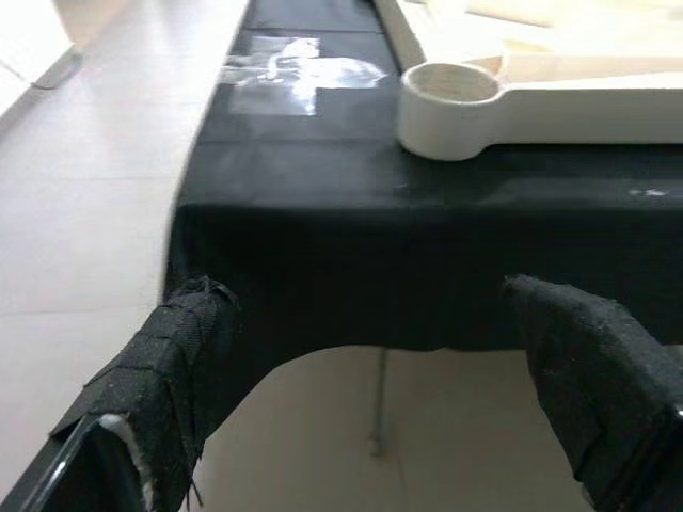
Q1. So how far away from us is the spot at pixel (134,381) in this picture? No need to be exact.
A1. 0.06 m, roughly.

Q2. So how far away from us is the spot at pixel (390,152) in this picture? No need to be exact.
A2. 0.22 m, roughly.

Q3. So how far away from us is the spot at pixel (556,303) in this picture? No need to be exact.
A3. 0.08 m, roughly.

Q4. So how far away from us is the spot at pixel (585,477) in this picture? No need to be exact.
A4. 0.07 m, roughly.

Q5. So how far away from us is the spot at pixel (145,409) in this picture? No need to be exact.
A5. 0.06 m, roughly.

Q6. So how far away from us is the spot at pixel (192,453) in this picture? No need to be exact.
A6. 0.08 m, roughly.

